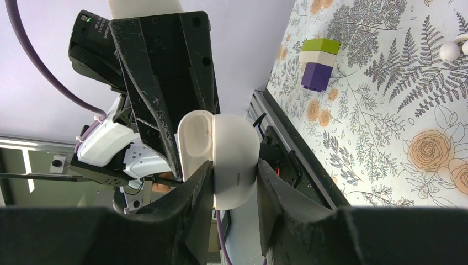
Suppose a person claims the earbud at column 449, row 52 is closer to the lens than the green-white-purple block at column 317, row 72. Is that person right or wrong? Answer: right
With equal real widths, which would appear narrower in the image: the earbud at column 449, row 52 or the green-white-purple block at column 317, row 72? Answer: the green-white-purple block
If the camera image is displayed rotated a half-turn, which side, right or left, would the green-white-purple block at column 317, row 72 be on relative to the earbud at column 449, row 52? Answer: right
Would the left arm have the shorter reach to the green-white-purple block at column 317, row 72, if arms stood at the photo's left and right edges? Answer: no
